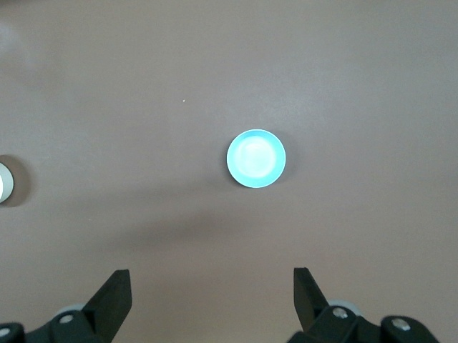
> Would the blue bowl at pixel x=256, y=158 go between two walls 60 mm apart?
no
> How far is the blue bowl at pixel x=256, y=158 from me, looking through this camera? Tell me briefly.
Looks like 592 mm.
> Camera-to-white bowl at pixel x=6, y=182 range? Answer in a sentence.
The depth is 602 mm.
